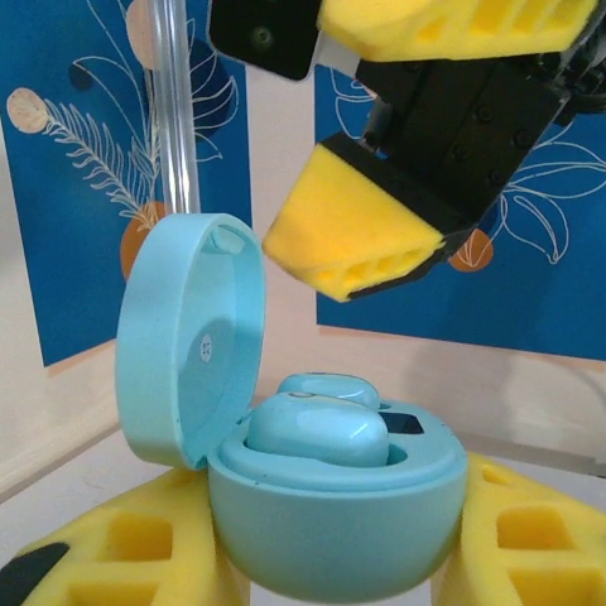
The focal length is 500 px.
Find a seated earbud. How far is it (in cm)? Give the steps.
Position in the image: (330, 429)
Opposite edges: (250, 416), (388, 440)
Span in pixels = sqrt((388 - 250)^2 + (440 - 416)^2) = 140 px
True span ≈ 2.0 cm
Depth = focal length * true span / span in pixels = 500 * 2.0 / 140 = 7.1 cm
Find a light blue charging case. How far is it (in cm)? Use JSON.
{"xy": [316, 530], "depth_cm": 5.9}
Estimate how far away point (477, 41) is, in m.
0.099
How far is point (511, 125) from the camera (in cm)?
15.7
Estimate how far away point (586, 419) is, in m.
0.665
